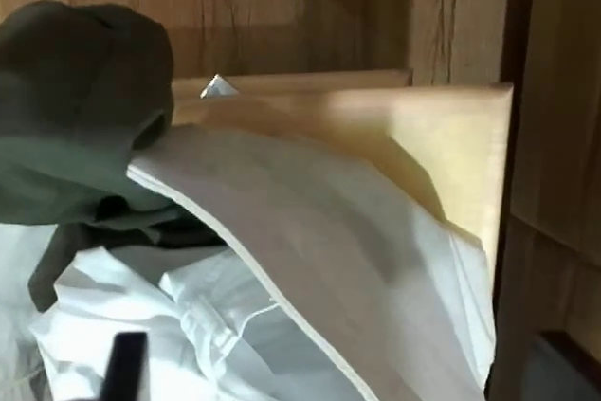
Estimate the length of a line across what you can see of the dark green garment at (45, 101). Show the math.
Physical size ~ 13.5 cm
Edges: (39, 224), (50, 1)
Size in the image = sqrt((50 - 39)**2 + (224 - 1)**2) = 223 px
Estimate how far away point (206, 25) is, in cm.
104.4
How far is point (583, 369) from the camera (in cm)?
13.8
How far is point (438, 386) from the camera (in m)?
0.447
